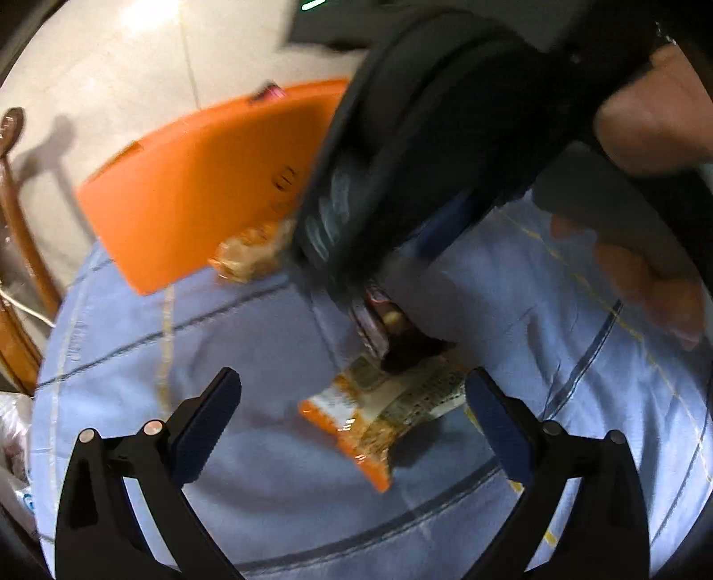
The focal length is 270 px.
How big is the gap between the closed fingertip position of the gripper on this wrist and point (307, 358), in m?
0.026

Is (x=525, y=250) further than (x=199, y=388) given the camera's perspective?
Yes

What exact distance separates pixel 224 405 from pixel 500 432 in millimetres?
99

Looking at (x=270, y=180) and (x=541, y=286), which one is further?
(x=270, y=180)

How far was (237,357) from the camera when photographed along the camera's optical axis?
14.4 cm

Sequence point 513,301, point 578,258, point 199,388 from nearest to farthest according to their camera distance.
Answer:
1. point 199,388
2. point 513,301
3. point 578,258

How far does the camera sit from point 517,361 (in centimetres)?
12.7

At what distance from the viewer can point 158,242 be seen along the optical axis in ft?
0.557

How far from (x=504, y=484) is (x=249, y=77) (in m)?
0.520

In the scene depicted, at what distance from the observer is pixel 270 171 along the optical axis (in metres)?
0.184

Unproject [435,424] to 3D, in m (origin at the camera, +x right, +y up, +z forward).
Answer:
(0.037, -0.059, 0.111)

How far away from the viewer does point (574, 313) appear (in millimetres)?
141

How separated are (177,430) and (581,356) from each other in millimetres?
200

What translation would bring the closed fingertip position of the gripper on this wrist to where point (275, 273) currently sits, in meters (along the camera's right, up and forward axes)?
(-0.055, 0.050, 0.059)

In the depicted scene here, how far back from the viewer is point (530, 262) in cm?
17.8

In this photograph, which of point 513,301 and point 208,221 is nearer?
point 513,301

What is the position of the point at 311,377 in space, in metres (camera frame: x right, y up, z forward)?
(-0.021, -0.042, 0.133)

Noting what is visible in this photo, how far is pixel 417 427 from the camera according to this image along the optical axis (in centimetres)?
11.1

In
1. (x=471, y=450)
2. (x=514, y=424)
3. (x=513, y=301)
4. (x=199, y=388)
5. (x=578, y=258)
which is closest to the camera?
(x=514, y=424)

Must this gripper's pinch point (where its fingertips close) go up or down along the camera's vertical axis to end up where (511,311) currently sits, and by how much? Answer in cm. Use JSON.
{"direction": "up", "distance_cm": 2.4}

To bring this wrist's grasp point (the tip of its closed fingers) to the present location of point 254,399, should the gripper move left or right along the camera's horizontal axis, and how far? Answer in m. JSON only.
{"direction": "left", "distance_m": 0.050}

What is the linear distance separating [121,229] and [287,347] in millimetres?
156

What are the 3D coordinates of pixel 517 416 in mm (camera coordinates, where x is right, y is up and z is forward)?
(52, -39, 69)

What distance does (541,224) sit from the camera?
0.213 meters

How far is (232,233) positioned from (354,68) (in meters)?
0.370

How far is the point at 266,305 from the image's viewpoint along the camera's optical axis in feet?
0.555

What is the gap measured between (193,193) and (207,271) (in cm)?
6.6
